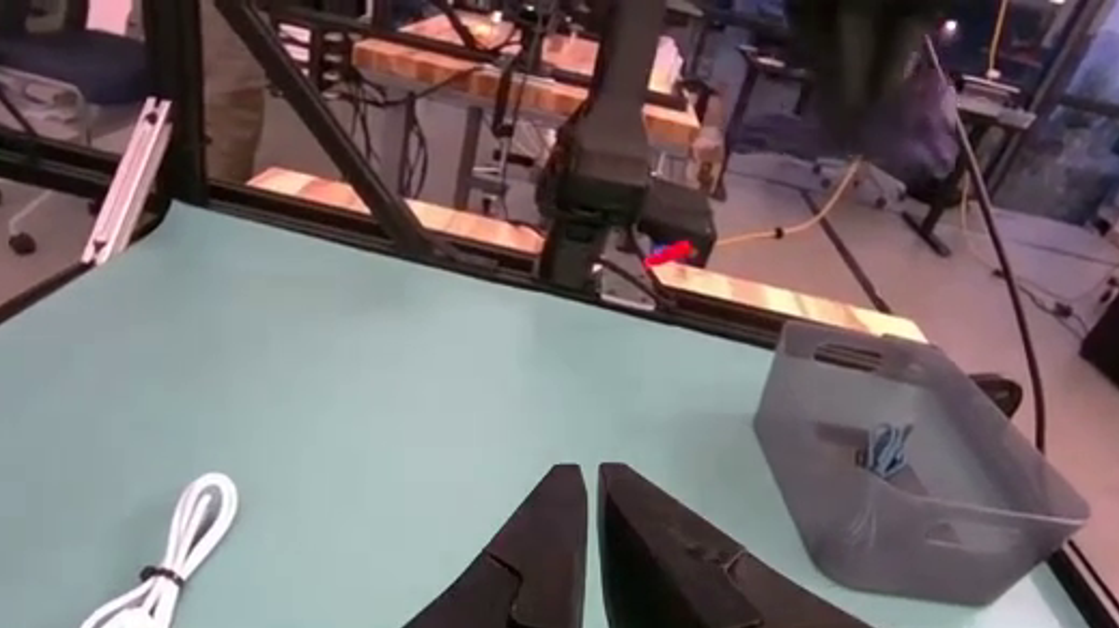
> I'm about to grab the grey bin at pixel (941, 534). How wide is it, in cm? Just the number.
21.0
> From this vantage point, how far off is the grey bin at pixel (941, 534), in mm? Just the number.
383
